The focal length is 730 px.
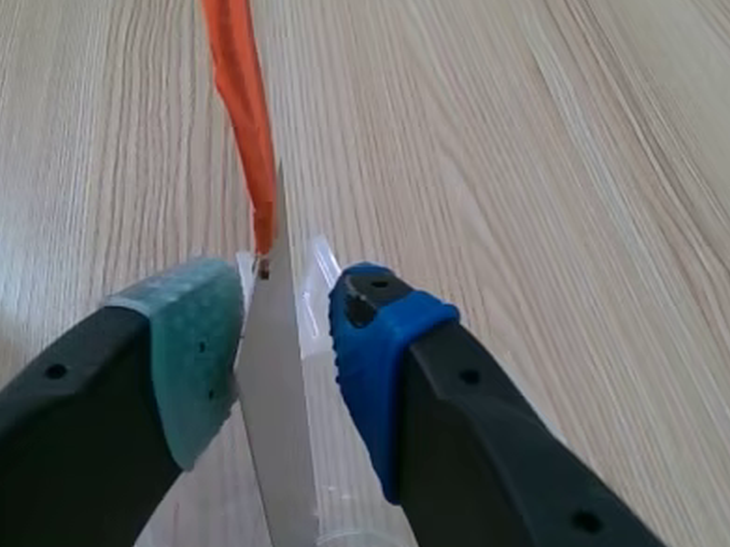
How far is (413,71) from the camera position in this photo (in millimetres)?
374

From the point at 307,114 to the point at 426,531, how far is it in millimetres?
287

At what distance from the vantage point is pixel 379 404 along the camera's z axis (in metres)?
0.10

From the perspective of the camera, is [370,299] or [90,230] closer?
[370,299]

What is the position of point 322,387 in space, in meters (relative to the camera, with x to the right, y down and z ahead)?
(-0.016, 0.041, 0.267)

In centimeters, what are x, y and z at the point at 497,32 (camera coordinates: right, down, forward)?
(7.2, -13.1, 39.6)

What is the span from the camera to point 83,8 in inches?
15.82

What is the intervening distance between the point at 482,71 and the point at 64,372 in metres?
0.33

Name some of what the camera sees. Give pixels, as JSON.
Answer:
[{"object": "orange-red handle", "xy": [230, 34]}]

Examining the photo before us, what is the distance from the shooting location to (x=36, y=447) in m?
0.07

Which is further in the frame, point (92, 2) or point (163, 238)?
point (92, 2)

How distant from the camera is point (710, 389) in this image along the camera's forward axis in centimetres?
27.0

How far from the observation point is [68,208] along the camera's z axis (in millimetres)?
315

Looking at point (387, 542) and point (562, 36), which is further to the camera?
point (562, 36)

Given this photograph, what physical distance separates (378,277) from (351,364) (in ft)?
0.05

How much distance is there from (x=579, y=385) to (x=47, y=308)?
20.6cm

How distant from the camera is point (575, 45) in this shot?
391mm

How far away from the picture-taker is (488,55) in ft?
1.26
